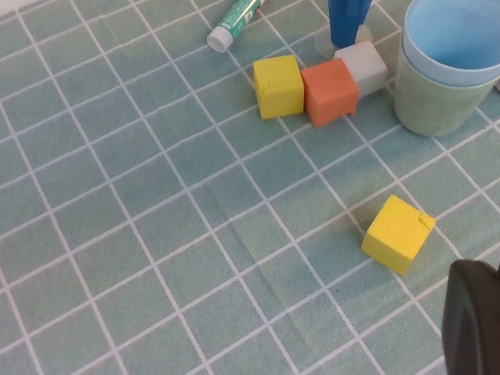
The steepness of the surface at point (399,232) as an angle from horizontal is 1°.
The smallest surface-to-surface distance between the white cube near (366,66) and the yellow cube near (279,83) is 3.4 centimetres.
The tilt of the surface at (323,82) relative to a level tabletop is 1°.
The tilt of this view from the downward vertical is 26°.
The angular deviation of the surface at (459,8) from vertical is 3°.
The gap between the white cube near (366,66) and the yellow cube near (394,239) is 10.4 centimetres.
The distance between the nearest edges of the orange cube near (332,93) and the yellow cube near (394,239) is 8.8 centimetres.
